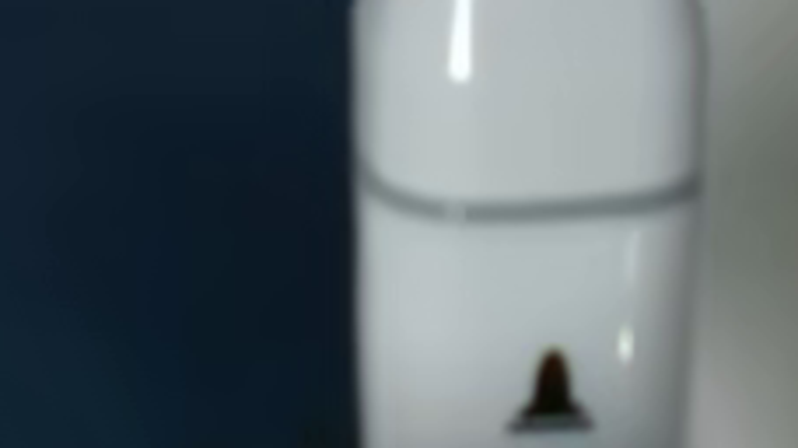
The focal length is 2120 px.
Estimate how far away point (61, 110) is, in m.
0.20
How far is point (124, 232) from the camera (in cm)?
19.9
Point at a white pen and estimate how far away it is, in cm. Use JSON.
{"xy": [530, 43], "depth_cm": 9.1}
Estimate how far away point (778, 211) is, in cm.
22.2
